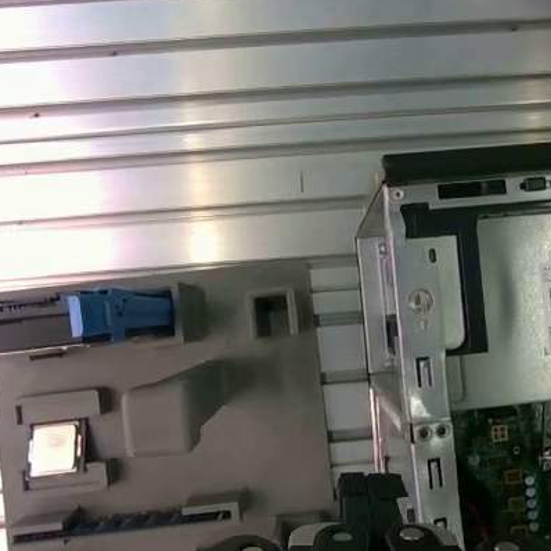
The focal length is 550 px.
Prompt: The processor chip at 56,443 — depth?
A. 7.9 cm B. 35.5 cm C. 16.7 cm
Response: B.

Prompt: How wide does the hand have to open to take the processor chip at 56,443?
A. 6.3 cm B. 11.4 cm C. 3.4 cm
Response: C.

